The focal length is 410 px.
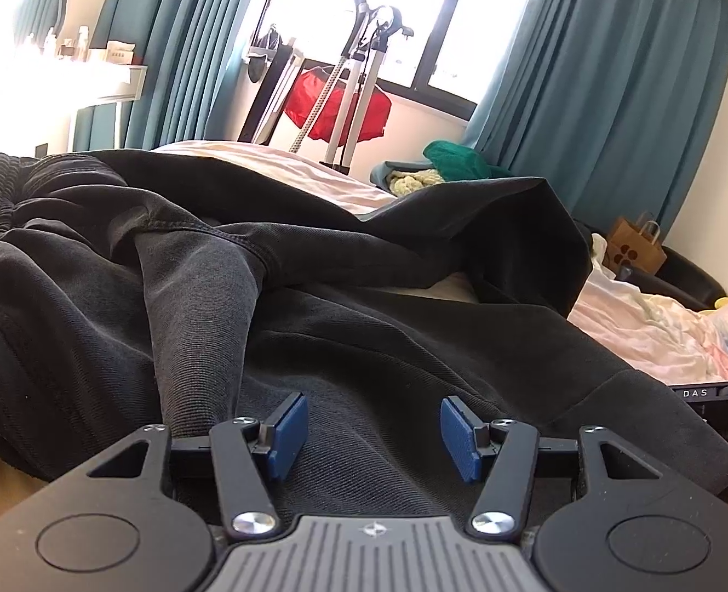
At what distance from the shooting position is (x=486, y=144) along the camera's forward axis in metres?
1.699

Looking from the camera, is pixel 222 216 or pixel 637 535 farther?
pixel 222 216

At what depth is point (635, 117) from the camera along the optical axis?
162.8cm

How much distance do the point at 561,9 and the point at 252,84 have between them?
152.0 cm

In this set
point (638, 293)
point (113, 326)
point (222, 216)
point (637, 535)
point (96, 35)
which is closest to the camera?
point (637, 535)

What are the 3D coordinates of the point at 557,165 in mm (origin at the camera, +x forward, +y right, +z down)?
(1752, 933, -638)

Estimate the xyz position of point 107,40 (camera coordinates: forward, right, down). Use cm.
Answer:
(150.0, -134.6, -132.9)

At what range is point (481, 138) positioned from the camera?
167.8 cm

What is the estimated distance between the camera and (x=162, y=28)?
1.525 meters

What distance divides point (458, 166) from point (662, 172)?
1.275m

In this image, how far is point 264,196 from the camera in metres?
0.365

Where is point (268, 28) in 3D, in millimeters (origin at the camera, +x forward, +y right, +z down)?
(1735, -500, -1374)

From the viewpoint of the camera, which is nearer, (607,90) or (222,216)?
(222,216)

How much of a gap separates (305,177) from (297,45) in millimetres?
626

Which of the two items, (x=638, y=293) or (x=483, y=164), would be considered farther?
(x=483, y=164)

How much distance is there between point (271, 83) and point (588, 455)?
44.77 inches

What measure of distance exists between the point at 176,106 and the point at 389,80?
1.049 m

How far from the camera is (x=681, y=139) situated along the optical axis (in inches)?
64.78

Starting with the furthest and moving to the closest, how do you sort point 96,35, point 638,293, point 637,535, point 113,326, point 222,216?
point 96,35 → point 638,293 → point 222,216 → point 113,326 → point 637,535

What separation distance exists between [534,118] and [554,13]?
0.556 m

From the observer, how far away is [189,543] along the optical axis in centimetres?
5.1

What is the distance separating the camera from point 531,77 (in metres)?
1.582

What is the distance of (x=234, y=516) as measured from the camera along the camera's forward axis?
2.44 inches
